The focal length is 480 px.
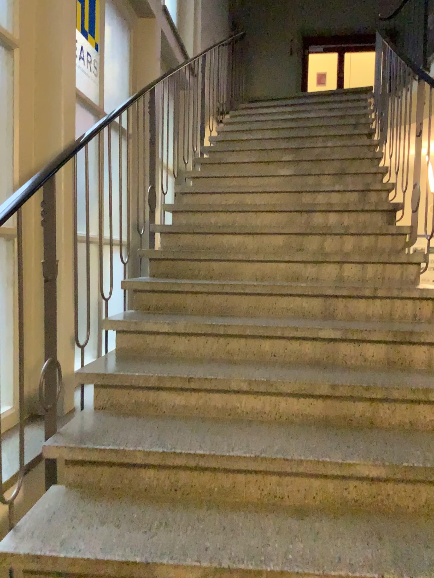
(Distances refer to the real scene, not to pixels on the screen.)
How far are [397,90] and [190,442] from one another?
112 inches

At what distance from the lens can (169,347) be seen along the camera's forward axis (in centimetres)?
212

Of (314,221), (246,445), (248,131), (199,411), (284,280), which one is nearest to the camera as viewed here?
(246,445)

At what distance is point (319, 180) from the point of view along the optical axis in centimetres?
372

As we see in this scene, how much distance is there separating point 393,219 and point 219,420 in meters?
1.99

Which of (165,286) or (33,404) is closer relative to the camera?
(33,404)

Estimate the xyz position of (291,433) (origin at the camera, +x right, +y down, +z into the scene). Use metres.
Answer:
(0.27, 0.54, 1.73)

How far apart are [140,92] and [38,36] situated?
0.71 metres

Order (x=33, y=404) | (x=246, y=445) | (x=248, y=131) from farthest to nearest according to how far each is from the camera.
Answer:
(x=248, y=131) > (x=33, y=404) > (x=246, y=445)

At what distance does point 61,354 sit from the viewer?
170 centimetres

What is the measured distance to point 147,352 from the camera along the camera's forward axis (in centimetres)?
212

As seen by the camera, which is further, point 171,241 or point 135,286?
point 171,241

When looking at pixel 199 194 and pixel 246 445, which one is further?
pixel 199 194

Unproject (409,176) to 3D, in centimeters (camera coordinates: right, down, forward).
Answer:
(124, -69, 309)

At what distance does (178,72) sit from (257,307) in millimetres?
2664

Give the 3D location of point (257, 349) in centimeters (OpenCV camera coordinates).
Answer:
(18, 29, 208)

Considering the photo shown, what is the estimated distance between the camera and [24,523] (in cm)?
138

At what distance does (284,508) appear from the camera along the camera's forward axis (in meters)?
1.51

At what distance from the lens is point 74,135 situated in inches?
91.7

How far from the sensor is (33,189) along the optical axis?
167 cm

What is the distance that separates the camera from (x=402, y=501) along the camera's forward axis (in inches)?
58.6

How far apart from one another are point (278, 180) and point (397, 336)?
2.01 metres

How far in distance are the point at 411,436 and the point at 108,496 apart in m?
1.07
